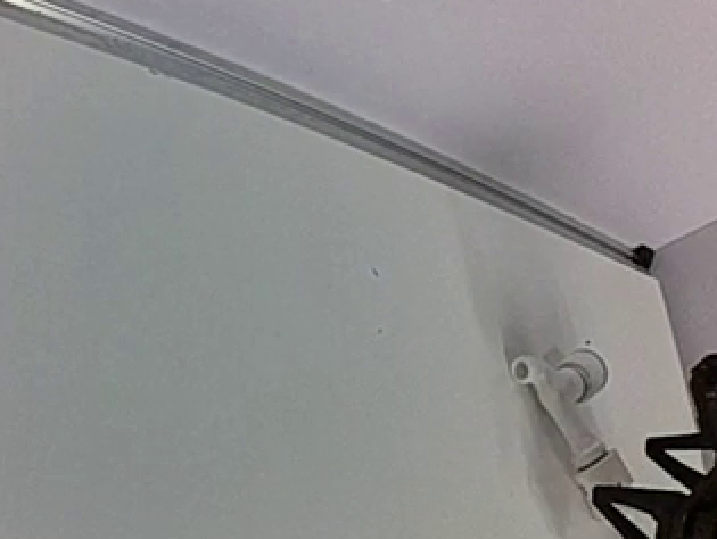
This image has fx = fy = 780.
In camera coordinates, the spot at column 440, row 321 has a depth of 53 centimetres.
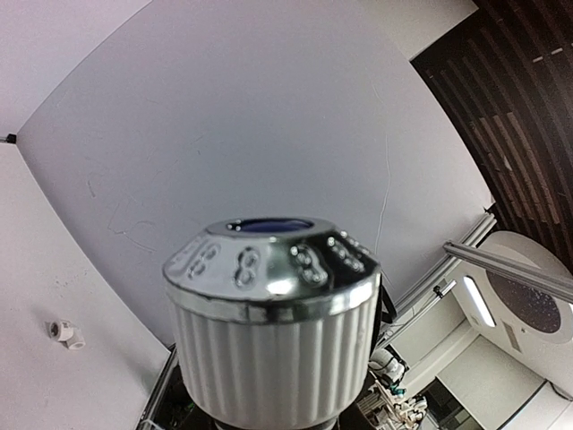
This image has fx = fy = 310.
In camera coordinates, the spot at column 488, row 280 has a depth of 296 centimetres.
